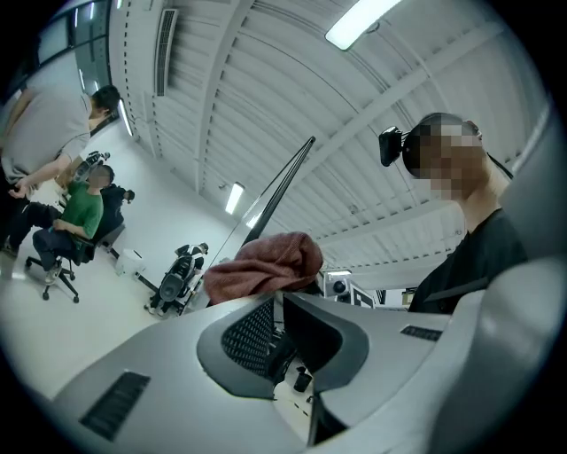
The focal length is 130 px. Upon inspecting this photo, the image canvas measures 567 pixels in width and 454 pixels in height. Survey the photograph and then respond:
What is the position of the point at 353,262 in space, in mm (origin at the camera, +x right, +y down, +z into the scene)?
(1993, 1053, 3322)

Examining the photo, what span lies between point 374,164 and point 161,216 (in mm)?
4240

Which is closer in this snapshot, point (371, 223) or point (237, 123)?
point (237, 123)

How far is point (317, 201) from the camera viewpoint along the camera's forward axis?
85.03 inches

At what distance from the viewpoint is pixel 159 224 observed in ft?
8.446

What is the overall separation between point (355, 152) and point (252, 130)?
1.344 m

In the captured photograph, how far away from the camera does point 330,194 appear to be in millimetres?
1930

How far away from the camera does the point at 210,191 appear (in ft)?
10.953

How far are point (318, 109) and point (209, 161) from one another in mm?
2242

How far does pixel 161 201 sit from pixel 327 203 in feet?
12.548

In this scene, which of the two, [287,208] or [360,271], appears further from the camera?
[360,271]

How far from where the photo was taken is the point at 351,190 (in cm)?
171.3

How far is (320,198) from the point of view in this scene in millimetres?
2073

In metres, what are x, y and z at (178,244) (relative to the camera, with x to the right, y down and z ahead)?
(-2.416, 0.471, 2.716)

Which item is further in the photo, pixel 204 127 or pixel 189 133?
pixel 189 133

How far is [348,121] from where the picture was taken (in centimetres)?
107.3

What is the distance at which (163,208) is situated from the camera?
2.698m
